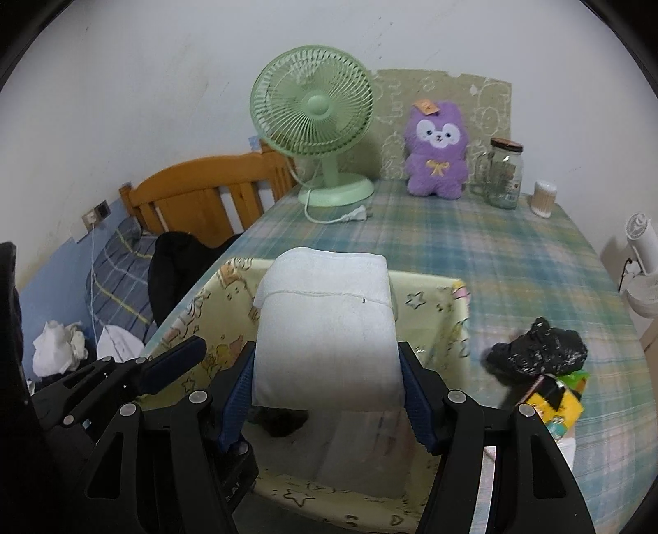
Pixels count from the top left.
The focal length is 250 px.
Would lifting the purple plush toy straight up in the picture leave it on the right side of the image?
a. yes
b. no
a

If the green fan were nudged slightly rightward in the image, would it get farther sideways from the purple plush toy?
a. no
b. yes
a

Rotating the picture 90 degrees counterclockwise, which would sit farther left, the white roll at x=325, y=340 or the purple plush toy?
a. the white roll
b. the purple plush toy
b

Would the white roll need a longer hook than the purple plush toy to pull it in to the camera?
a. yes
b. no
b

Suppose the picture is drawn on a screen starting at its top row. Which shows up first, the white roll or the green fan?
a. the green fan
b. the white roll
a

